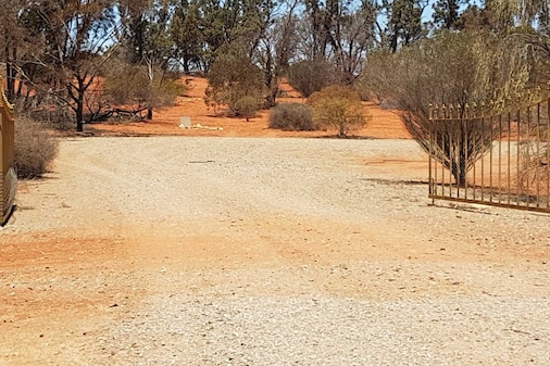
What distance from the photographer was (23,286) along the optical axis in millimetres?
9556

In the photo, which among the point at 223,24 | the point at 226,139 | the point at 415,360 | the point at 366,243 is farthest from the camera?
the point at 223,24

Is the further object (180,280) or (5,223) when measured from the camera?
(5,223)

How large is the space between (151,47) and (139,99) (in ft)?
56.8

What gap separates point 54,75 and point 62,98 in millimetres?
2604

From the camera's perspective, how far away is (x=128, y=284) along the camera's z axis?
31.6 feet

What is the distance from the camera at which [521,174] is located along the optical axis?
17.5 meters

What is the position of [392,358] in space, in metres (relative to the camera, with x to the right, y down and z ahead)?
(0.87, 1.30, 6.79)

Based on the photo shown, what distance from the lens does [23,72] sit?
46.0 metres

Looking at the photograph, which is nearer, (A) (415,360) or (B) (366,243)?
(A) (415,360)

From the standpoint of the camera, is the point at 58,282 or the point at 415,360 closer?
the point at 415,360

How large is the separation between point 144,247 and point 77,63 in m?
36.8

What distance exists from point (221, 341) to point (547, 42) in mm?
15110

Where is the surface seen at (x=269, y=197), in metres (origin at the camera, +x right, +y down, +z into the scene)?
(-0.12, 0.28, 18.09)

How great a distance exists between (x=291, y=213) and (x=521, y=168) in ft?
22.3

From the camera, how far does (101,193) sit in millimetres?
18827

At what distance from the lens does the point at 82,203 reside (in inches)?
674

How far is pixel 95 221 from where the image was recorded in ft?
48.0

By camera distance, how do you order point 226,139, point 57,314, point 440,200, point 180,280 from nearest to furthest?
point 57,314 → point 180,280 → point 440,200 → point 226,139

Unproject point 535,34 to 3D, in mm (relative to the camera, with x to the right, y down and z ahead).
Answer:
(5712, -3279, 20164)

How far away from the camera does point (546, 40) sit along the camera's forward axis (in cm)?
2021

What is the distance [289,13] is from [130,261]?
59.7 meters

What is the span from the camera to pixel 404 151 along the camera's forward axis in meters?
34.9
